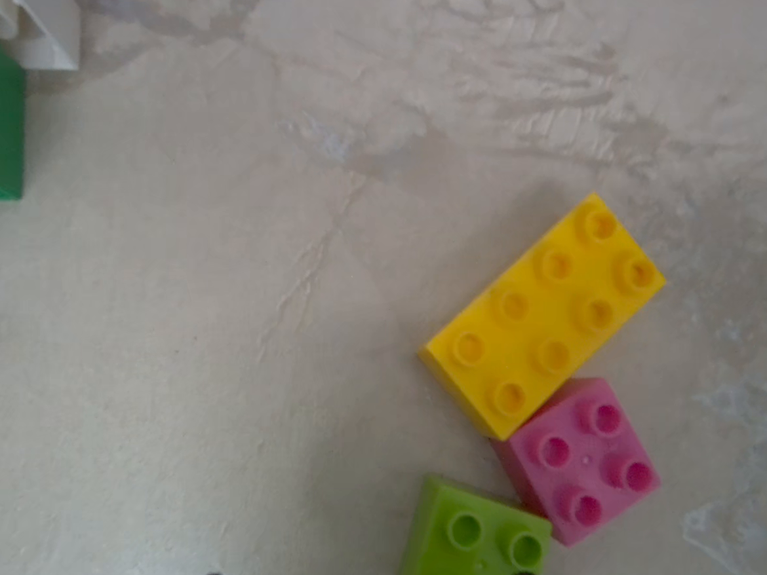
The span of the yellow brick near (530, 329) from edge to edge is 0.033 m.
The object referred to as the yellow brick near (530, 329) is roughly 0.066 m long.
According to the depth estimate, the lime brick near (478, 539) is 0.115 m from the camera.
